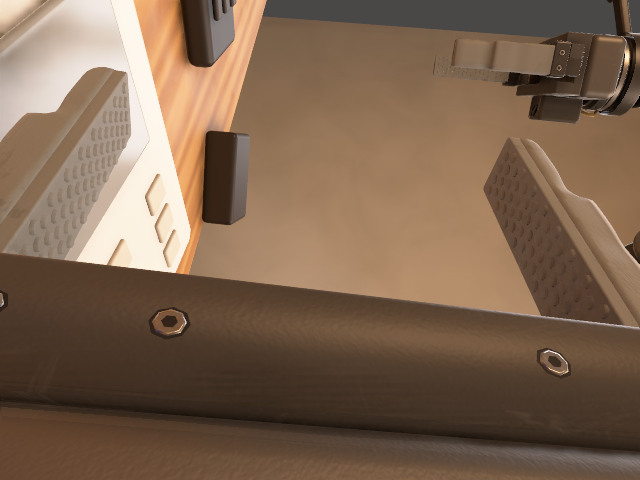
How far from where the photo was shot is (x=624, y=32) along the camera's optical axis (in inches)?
17.11

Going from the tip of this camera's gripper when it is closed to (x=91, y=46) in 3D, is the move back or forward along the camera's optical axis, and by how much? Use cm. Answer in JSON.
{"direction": "forward", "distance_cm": 2.3}

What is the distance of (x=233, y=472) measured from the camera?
0.047 meters

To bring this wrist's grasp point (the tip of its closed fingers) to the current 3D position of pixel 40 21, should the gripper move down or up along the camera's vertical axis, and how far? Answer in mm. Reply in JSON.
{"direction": "up", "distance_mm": 32}

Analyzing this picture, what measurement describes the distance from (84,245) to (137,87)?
7.8 centimetres

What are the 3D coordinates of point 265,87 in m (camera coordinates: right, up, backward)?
(-0.287, 0.804, -2.618)

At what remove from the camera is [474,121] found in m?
2.484

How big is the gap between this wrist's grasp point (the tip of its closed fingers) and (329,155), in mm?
2276

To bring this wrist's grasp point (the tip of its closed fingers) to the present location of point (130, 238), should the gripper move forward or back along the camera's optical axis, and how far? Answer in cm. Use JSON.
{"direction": "forward", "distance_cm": 7.7}

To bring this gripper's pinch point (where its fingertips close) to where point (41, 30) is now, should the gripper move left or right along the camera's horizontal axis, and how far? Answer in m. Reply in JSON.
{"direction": "left", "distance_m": 0.082}

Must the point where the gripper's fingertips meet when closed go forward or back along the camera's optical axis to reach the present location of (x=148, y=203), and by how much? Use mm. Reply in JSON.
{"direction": "forward", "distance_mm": 90}

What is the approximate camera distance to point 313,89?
8.551 feet

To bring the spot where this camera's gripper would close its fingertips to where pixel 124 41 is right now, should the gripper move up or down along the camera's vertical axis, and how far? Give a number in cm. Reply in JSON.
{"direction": "up", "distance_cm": 4.9}

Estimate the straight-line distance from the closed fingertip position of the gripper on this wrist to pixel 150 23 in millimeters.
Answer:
166

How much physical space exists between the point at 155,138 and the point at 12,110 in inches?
4.12

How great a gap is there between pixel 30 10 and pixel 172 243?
14.4 cm

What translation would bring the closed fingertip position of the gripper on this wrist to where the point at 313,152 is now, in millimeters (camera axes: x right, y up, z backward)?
(-32, 392, -2255)

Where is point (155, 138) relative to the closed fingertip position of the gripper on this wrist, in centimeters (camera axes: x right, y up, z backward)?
(-8.0, 1.8, -9.2)

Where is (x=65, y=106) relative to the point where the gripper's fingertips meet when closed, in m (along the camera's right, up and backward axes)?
(-0.060, 0.000, 0.033)

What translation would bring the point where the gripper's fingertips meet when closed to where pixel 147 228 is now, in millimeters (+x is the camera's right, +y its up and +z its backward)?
(-85, -26, -94)
